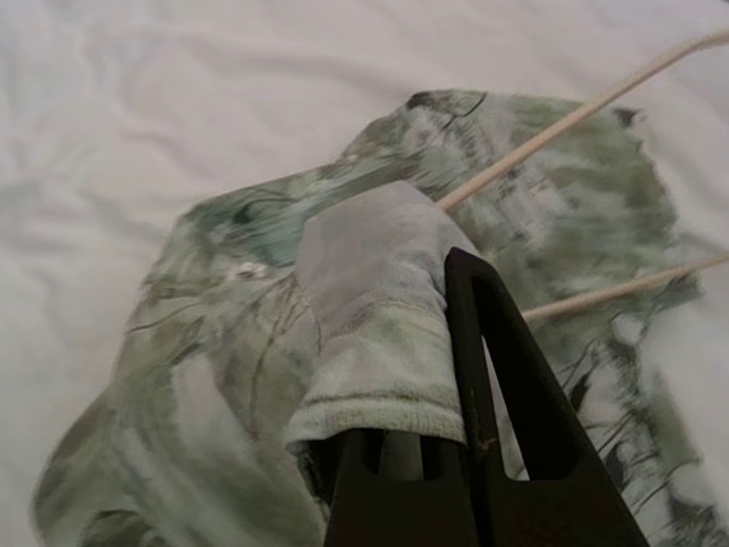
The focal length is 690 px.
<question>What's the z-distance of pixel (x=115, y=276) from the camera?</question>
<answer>421 mm</answer>
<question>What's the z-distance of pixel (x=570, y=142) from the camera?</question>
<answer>450 mm</answer>
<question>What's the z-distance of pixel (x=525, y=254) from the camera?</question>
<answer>416 mm</answer>
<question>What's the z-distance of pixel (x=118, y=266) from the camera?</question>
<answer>426 mm</answer>
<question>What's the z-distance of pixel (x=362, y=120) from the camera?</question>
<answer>473 mm</answer>
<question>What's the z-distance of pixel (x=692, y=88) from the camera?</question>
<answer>487 mm</answer>
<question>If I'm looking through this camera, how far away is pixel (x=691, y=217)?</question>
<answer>438 mm</answer>
